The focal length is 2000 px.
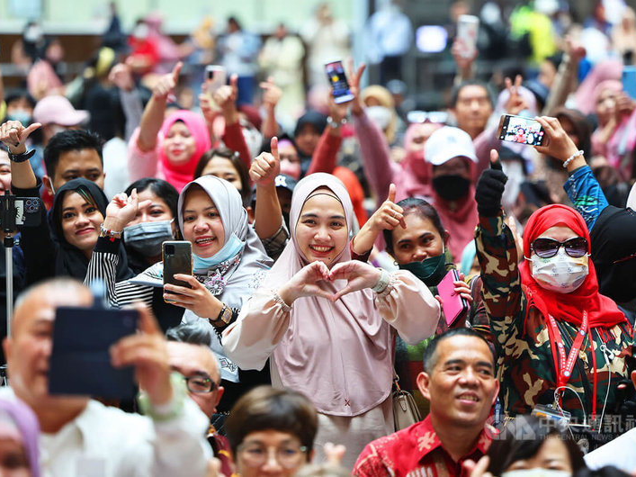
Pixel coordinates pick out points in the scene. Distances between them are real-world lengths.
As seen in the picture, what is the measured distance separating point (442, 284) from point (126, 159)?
4.85m

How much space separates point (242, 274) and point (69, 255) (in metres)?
0.89

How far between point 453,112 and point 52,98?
329 cm

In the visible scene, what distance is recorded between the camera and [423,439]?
7.30 meters

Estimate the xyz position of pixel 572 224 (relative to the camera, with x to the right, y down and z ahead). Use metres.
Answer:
(1.06, -0.06, 8.33)

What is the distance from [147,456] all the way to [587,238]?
3.41 meters

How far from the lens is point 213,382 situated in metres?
7.30

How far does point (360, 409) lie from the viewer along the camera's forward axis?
798 centimetres

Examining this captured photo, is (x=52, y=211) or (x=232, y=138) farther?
(x=232, y=138)

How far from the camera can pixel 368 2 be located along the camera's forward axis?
3057 cm

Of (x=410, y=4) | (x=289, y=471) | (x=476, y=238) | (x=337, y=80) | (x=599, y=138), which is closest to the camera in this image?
(x=289, y=471)

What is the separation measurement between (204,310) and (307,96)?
18489 mm

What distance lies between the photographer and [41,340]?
17.8 feet

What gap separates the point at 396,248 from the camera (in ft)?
30.9

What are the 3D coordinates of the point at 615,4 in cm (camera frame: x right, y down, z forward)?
(411, -322, 2756)

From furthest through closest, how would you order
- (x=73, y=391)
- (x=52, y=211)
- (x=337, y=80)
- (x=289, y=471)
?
(x=337, y=80)
(x=52, y=211)
(x=289, y=471)
(x=73, y=391)

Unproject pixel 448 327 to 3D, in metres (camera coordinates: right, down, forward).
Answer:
(0.56, 0.38, 8.61)

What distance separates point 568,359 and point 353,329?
89 centimetres

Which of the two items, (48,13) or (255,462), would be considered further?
(48,13)

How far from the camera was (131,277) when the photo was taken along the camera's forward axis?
9.43m

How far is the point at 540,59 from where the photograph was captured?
1020 inches

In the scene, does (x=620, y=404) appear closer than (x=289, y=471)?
No

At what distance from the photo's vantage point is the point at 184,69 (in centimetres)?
2593
